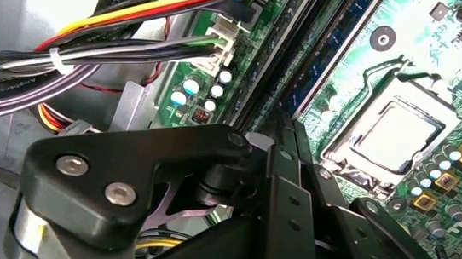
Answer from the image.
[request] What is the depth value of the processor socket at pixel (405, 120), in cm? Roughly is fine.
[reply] It's 18 cm away.
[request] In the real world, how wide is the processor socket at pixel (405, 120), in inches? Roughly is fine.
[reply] 3 in
